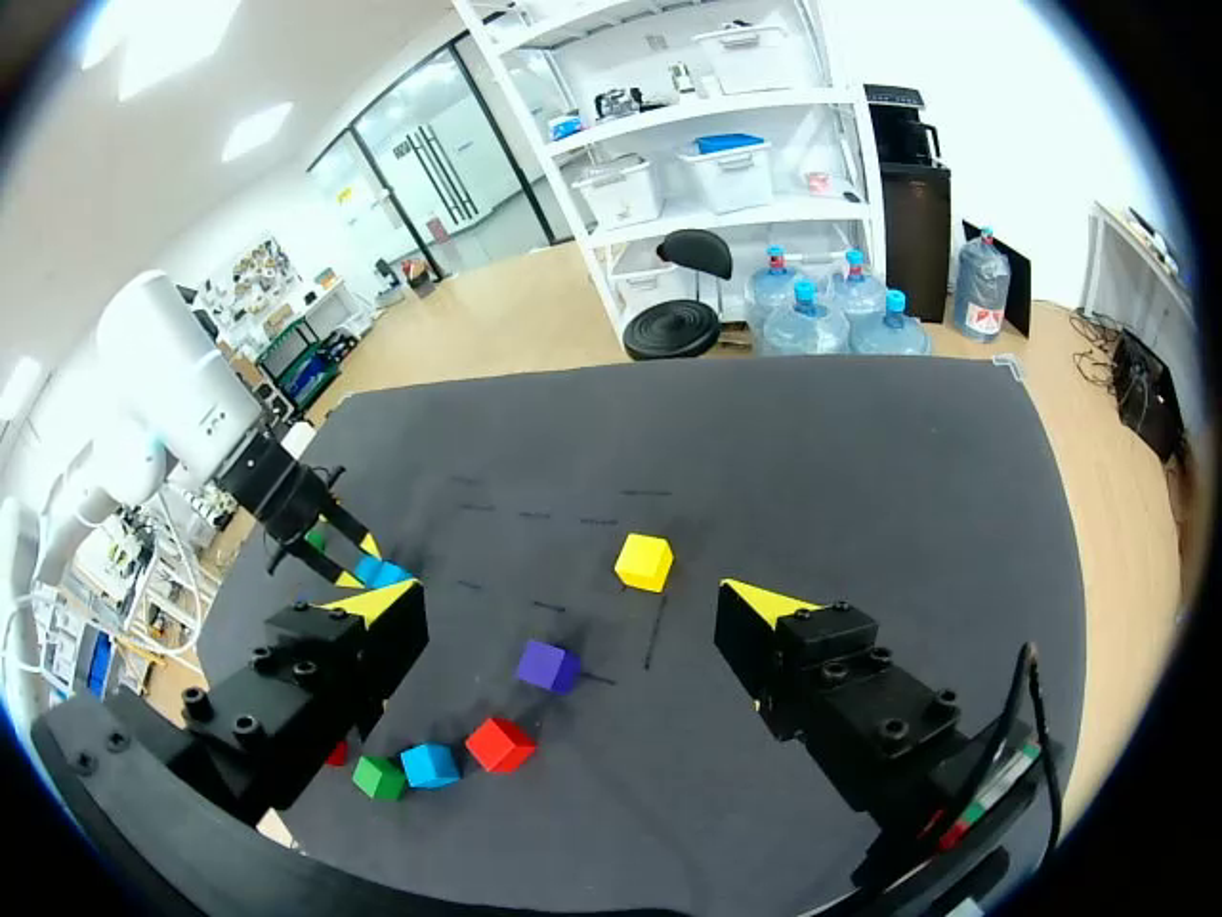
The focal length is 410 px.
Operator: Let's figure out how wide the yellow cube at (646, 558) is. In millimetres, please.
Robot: Approx. 36 millimetres.
